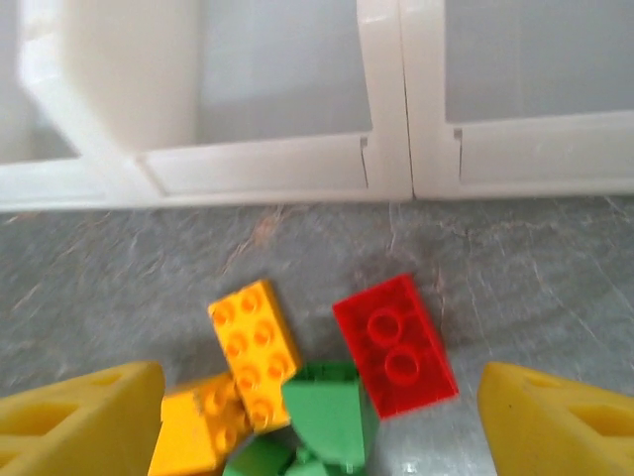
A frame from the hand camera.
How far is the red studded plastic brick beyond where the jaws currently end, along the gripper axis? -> Around 45 mm
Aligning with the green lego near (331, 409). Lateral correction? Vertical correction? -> Right: 4 mm and down: 50 mm
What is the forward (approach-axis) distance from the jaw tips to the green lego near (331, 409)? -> Around 33 mm
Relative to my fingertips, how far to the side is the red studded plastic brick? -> Right: 29 mm
